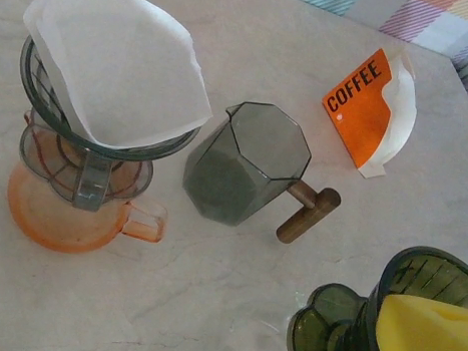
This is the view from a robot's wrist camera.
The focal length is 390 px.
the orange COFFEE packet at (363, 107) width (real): 0.110m
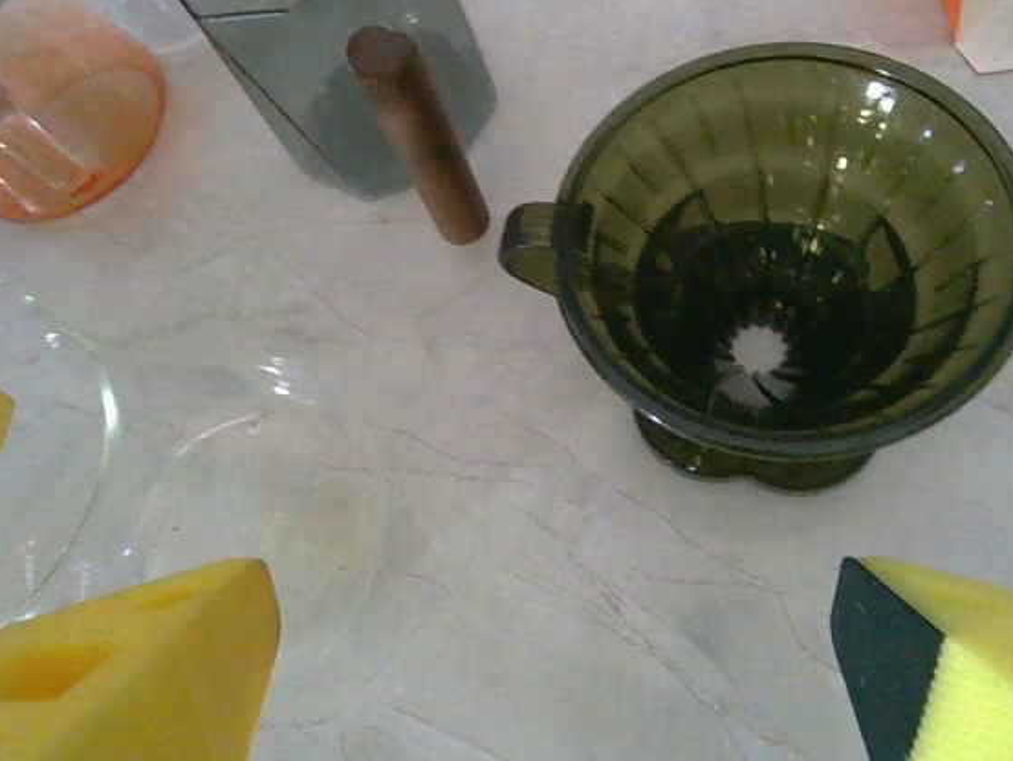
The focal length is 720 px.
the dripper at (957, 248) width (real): 0.104m
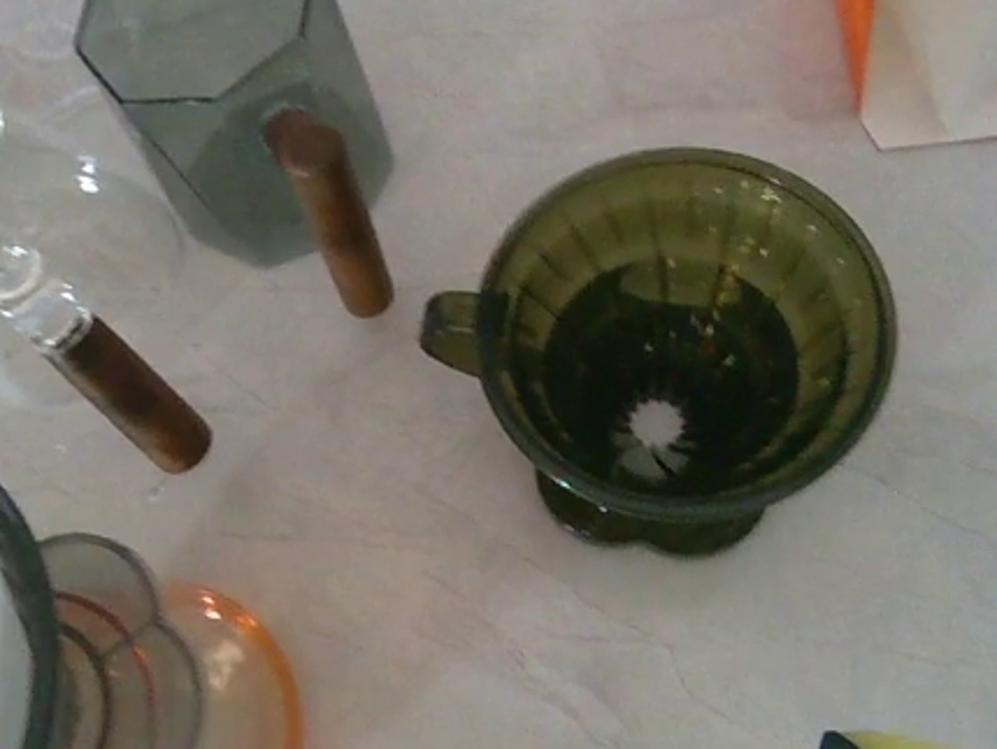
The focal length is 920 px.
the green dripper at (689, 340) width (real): 0.106m
